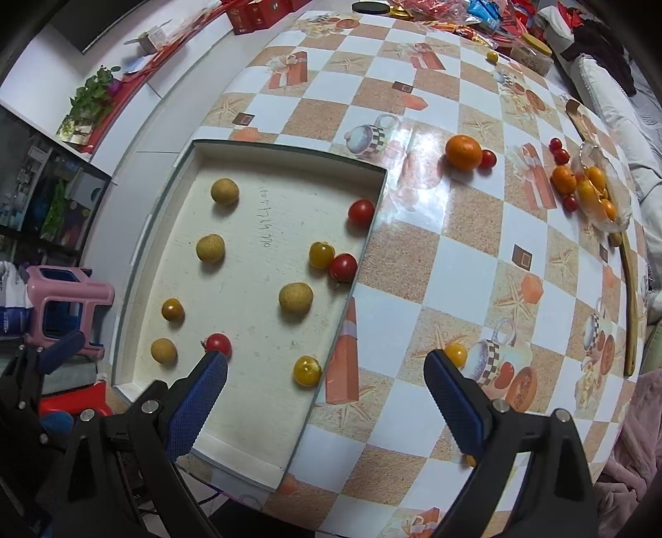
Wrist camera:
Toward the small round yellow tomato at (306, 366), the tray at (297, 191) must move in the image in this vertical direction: down.
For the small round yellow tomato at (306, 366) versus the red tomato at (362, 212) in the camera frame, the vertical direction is down.
